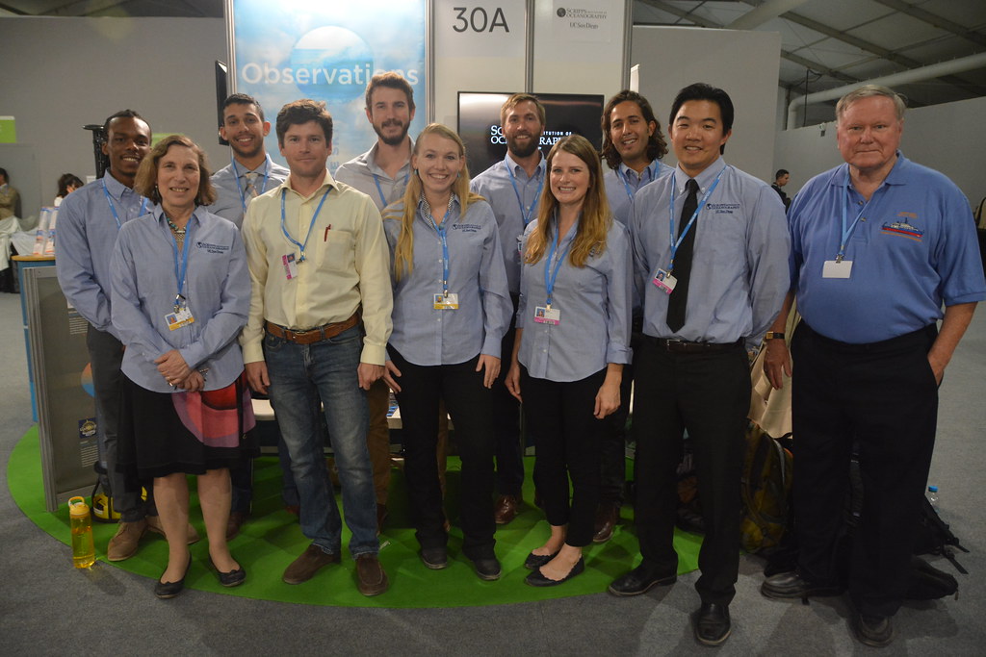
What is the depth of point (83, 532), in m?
2.59
